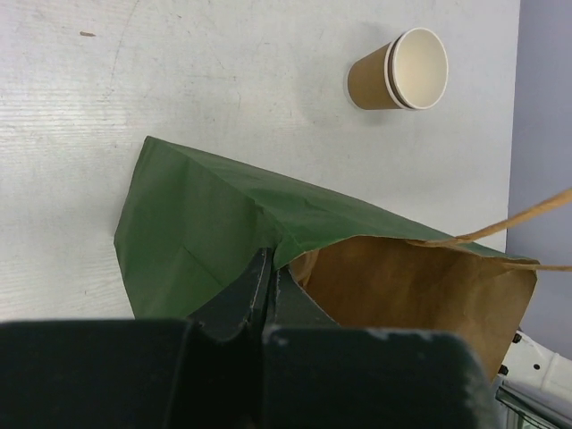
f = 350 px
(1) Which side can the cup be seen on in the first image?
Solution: right
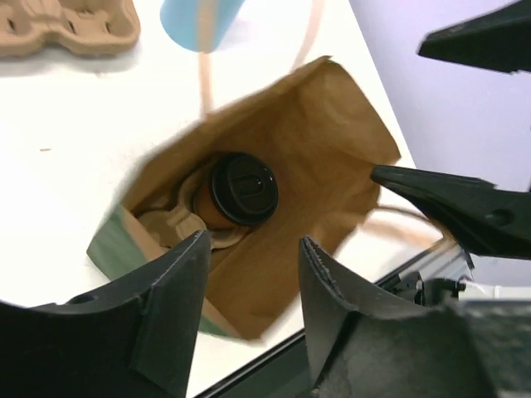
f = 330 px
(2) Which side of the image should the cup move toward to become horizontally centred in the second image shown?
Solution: right
